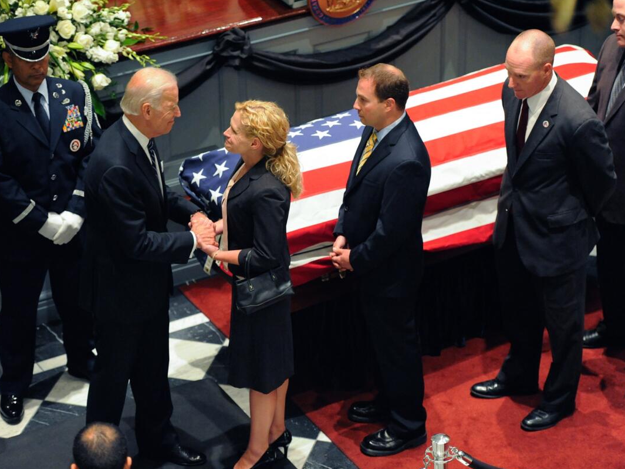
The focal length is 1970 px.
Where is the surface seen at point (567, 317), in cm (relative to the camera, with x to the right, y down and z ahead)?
(105, 34, 813)

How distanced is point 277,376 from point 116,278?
786 millimetres

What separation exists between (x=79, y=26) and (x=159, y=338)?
2.10 m

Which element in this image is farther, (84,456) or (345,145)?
(345,145)

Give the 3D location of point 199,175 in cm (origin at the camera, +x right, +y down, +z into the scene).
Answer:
(-51, -27, 893)

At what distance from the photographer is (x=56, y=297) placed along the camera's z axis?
908 centimetres

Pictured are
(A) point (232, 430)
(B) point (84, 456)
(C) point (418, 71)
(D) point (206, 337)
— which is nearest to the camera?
(B) point (84, 456)

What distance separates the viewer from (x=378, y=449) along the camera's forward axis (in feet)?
26.8

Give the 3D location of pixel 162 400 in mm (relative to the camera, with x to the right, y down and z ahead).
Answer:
(-597, 657, 7819)

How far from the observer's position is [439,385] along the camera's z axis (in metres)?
9.10

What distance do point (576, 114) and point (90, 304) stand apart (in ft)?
6.49

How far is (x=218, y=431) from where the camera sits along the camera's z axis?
8.42 meters

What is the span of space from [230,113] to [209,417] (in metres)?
2.90

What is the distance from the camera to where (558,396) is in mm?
8446

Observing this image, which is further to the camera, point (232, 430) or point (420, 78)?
point (420, 78)

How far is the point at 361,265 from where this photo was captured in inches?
297

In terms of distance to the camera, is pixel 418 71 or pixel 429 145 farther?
pixel 418 71

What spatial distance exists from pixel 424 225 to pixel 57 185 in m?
1.65

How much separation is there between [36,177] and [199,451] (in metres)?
1.35

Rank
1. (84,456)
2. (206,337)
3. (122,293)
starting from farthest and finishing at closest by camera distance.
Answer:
1. (206,337)
2. (122,293)
3. (84,456)

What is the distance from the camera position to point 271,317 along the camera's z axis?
7331 mm

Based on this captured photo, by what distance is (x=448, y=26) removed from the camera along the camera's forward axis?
12305mm

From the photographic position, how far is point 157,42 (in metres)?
10.4
